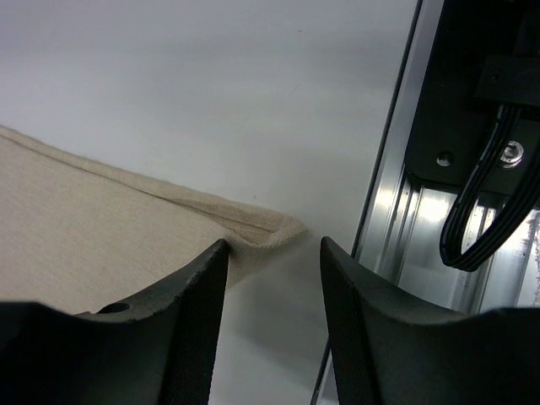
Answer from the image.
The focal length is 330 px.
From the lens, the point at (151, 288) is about 9.2 cm away.
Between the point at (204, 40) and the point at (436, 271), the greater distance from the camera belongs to the point at (204, 40).
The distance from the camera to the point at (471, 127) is 12.4 cm.
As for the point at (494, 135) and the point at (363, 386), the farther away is the point at (494, 135).
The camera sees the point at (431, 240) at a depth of 13.5 cm.
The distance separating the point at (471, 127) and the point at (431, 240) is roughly 4.6 cm.
